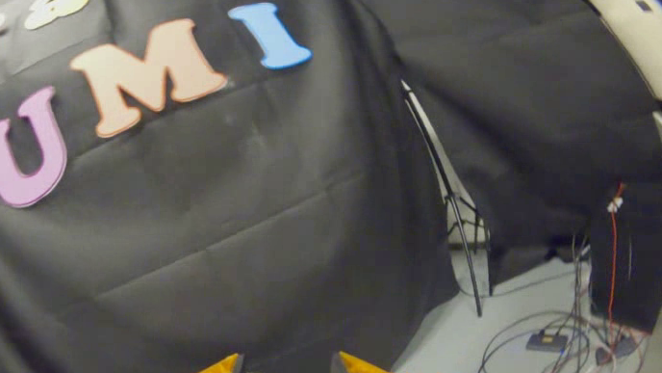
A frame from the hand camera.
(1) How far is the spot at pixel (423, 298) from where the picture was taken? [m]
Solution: The distance between the lens and the spot at pixel (423, 298) is 0.893 m.
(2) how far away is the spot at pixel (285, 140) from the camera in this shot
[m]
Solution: The distance between the lens and the spot at pixel (285, 140) is 0.755 m.
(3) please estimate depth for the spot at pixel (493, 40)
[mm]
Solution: The camera is separated from the spot at pixel (493, 40) by 726 mm.
